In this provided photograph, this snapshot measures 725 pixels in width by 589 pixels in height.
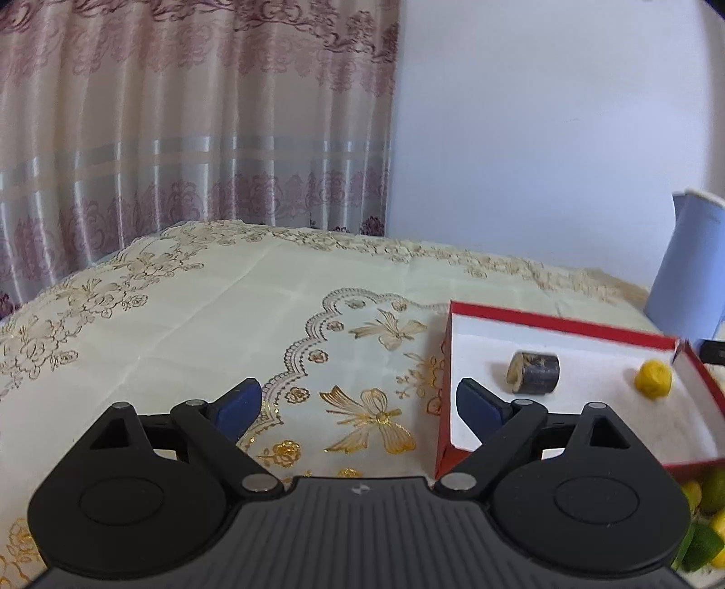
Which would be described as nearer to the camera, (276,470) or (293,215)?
(276,470)

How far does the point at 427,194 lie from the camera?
1242 millimetres

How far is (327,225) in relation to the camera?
4.037ft

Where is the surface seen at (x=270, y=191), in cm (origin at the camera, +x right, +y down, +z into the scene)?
(-25.4, -30.9, 90.2)

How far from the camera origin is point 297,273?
0.445 metres

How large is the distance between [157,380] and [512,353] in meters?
0.323

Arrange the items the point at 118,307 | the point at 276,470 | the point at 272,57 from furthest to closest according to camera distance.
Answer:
the point at 272,57, the point at 118,307, the point at 276,470

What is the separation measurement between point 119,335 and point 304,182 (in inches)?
32.45

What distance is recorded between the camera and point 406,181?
126.5 cm

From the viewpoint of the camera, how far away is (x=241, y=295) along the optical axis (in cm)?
38.0

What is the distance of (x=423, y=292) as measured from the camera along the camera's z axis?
0.422 m

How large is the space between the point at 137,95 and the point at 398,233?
1.074 metres

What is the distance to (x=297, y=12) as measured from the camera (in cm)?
69.1

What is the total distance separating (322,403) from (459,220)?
3.665 ft

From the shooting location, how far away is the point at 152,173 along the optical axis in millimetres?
673

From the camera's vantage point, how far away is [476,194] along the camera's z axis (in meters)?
1.144

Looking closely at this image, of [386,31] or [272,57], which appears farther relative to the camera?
[386,31]

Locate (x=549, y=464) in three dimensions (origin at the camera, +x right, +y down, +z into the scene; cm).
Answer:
(4.2, 3.6, 6.1)

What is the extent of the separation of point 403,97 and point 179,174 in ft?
2.876

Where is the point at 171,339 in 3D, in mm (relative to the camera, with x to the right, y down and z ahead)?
(-181, 37, 289)

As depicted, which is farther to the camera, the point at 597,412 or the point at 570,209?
the point at 570,209

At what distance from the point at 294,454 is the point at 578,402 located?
23.8 centimetres

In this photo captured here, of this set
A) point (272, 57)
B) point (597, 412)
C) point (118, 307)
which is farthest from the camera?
point (272, 57)
